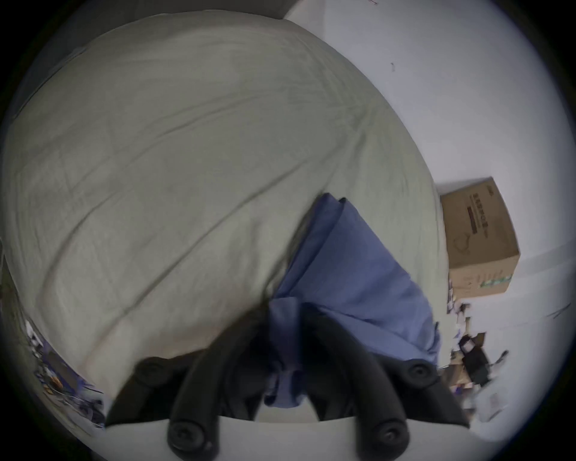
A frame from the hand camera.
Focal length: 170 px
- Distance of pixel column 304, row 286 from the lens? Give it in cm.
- 11.9 centimetres
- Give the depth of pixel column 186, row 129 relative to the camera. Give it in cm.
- 9.8 centimetres
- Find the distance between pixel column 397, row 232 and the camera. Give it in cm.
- 24.3 centimetres
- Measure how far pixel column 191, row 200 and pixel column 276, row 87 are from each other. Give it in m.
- 0.182 metres
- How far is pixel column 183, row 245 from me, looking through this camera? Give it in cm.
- 8.6 centimetres
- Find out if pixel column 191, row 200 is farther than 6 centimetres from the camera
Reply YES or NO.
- YES
